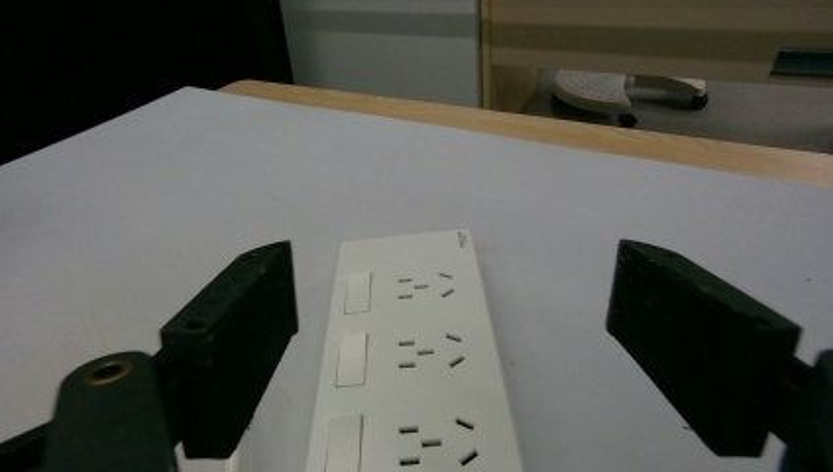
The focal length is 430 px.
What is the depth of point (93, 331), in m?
0.272
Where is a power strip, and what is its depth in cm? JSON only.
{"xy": [411, 408], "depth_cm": 18.3}
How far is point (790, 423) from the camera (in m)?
0.062
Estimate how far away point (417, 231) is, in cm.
31.7
